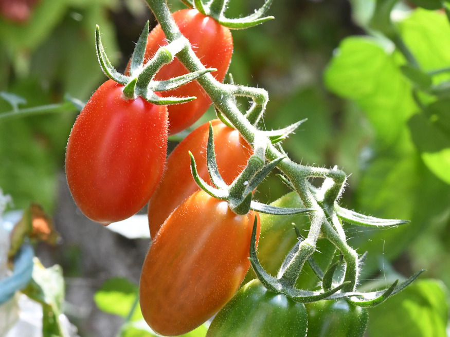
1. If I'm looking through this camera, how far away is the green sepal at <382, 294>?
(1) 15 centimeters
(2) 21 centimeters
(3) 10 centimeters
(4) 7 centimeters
(2)
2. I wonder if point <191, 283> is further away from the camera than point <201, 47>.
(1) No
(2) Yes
(1)
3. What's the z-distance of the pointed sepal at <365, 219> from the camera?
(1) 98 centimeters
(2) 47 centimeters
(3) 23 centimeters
(3)
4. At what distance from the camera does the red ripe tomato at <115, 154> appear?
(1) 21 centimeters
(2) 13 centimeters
(1)
